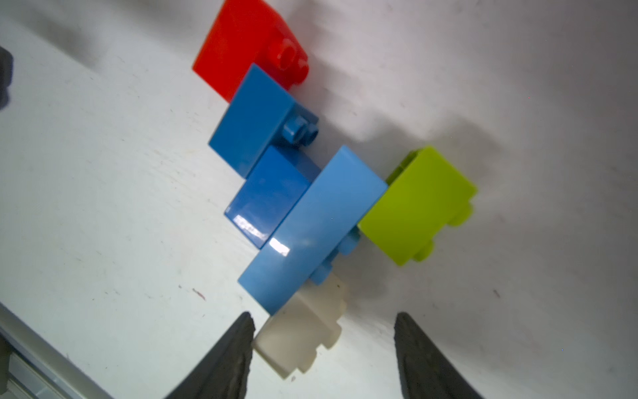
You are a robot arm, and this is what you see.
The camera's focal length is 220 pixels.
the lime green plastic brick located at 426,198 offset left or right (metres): 0.03 to the right
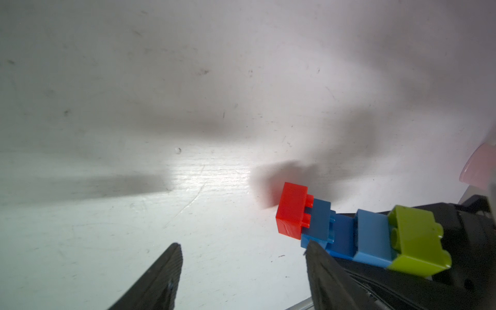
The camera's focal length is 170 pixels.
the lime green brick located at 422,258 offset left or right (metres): 0.10 to the right
